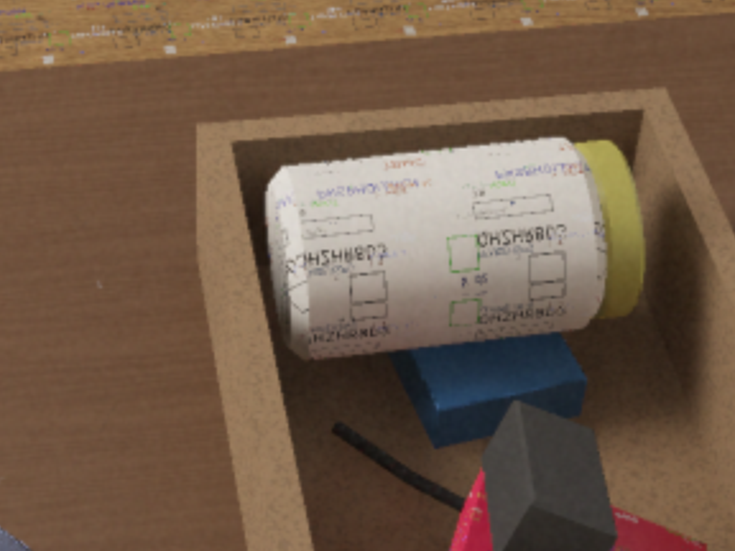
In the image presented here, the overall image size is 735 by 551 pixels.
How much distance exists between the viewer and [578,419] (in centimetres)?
78.6

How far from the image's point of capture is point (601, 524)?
63.7 cm

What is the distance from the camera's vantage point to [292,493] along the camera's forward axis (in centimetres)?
65.7

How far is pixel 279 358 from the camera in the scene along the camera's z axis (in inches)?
31.56

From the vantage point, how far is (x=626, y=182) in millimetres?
747

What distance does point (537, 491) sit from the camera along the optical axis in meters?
0.64

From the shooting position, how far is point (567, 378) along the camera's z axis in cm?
77.0

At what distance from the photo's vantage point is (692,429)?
30.94 inches

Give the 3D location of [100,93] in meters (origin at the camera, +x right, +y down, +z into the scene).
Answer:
(-0.129, -0.088, 0.927)
